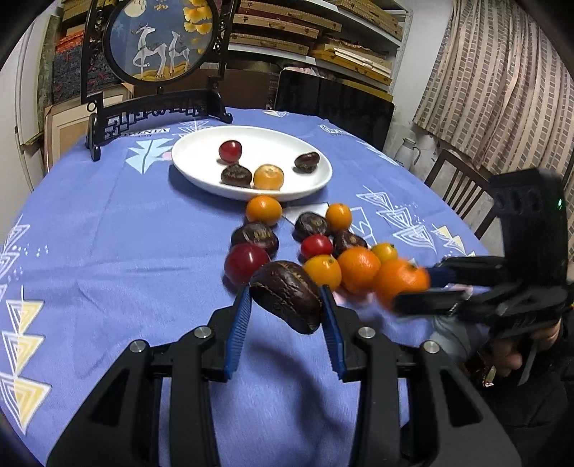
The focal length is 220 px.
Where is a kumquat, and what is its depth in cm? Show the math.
Pixel: (268, 177)
Edge pixels: (253, 176), (283, 178)
Apparent size = sqrt((283 - 253)**2 + (178 - 176)**2) = 30 px
Real size ~ 4.0 cm
Depth = focal length * real size / apparent size = 220 * 4.0 / 30 = 29.3 cm
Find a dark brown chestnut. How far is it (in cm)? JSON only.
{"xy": [287, 296], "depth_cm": 10.0}
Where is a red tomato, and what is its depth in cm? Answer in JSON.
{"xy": [230, 151], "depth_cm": 31.9}
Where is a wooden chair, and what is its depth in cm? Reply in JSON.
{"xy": [462, 186], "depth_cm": 70.6}
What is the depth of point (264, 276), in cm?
10.8
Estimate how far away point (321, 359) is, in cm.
14.8
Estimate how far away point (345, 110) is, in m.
1.328
